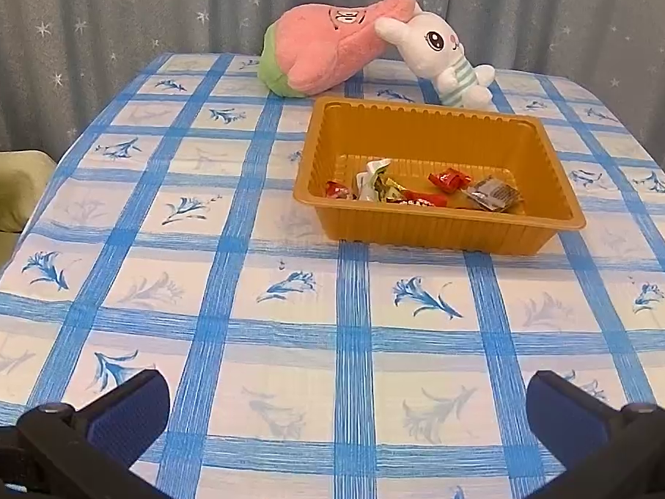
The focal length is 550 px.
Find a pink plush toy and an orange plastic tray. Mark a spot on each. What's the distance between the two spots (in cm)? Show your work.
Pink plush toy: at (325, 48), depth ≈ 72.0 cm
Orange plastic tray: at (539, 131), depth ≈ 60.7 cm
Gap in the image plane ≈ 29.0 cm
Depth gap = 72.0 − 60.7 = 11.3 cm
Distance = √(gap in the image plane² + depth gap²) = √(29.0² + 11.3²) = 31.1 cm
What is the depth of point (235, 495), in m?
0.319
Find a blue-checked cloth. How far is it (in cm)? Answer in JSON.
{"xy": [364, 312], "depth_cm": 46.1}
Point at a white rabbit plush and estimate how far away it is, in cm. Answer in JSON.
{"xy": [441, 59], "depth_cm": 71.8}
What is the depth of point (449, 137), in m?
0.638
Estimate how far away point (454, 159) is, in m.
0.651
